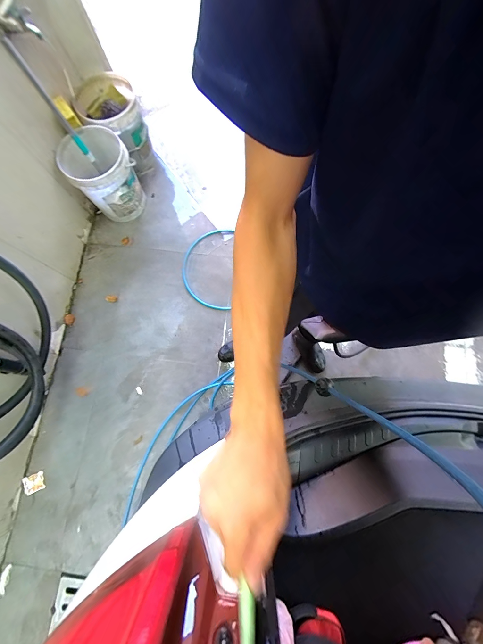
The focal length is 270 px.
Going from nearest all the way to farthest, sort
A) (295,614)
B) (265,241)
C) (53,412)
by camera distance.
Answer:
(265,241), (295,614), (53,412)

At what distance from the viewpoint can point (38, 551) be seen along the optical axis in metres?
1.202

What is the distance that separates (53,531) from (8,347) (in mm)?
902

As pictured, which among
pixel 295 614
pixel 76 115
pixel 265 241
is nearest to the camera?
pixel 265 241

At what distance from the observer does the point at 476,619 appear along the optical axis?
0.590 feet

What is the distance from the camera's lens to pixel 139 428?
1.285 metres

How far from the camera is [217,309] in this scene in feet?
4.696

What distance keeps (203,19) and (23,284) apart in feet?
4.172

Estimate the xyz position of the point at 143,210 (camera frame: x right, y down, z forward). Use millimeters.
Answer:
(-568, -645, 1542)

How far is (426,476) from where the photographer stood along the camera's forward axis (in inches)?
21.79

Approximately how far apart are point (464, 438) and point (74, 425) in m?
1.491

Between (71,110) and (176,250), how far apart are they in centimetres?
71.1

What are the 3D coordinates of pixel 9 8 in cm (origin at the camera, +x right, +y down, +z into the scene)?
(-61.0, -82.4, 70.1)

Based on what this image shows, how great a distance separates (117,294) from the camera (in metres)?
1.434

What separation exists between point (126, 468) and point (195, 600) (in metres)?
1.189

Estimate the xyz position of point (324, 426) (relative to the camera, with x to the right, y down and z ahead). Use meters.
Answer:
(0.208, 0.262, 0.670)

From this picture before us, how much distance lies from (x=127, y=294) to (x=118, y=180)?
54.9cm

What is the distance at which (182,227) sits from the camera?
1.572 meters

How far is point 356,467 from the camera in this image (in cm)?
61.9

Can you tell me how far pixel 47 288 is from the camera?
127.1 cm

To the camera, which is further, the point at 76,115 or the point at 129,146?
the point at 129,146

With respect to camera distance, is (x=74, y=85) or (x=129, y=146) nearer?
(x=74, y=85)

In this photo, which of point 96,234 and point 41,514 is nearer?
point 41,514
